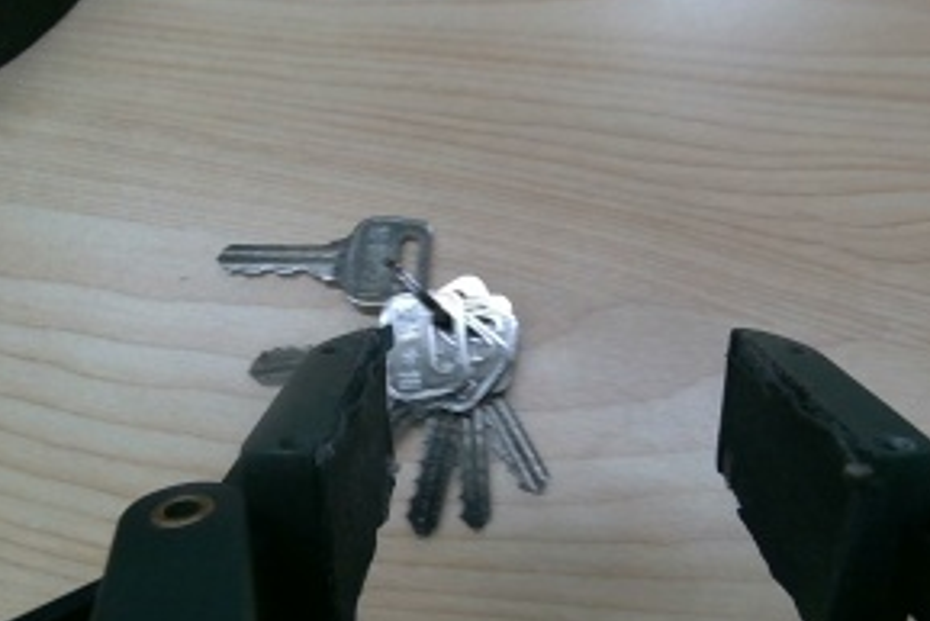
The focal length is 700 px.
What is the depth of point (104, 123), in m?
0.182
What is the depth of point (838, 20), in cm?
18.6
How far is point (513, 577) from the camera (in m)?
0.146
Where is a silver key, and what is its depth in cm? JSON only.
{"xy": [349, 262], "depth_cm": 16.6}
